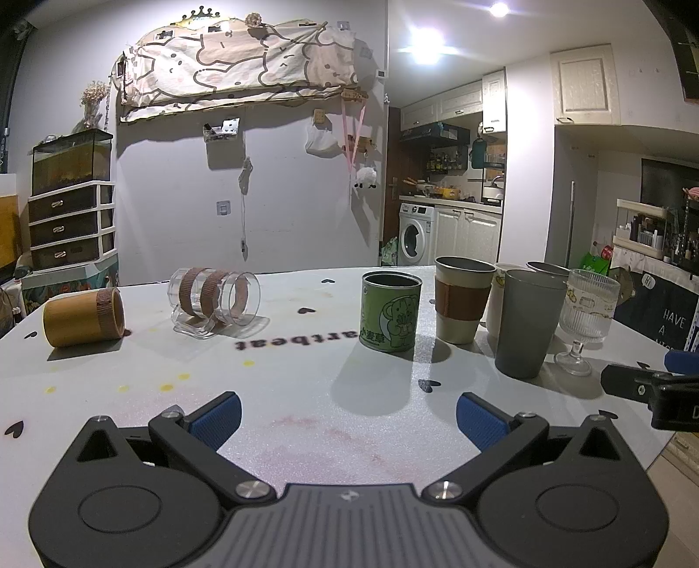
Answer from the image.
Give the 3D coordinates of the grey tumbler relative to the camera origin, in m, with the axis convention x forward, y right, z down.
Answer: [0.306, 0.187, 0.005]
